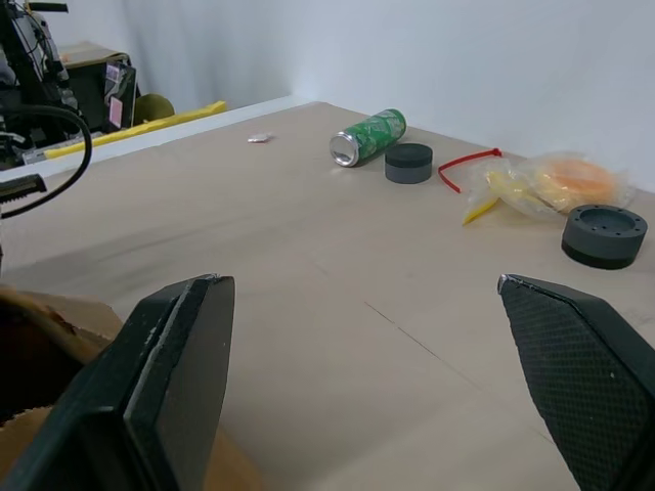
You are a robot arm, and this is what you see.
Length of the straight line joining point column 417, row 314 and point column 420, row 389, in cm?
7.4 centimetres
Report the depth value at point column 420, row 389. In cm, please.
27.7 centimetres
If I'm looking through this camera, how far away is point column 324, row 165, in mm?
624 millimetres
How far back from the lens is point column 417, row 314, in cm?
33.8 centimetres
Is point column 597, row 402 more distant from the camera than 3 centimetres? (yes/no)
Yes
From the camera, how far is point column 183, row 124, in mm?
892 millimetres
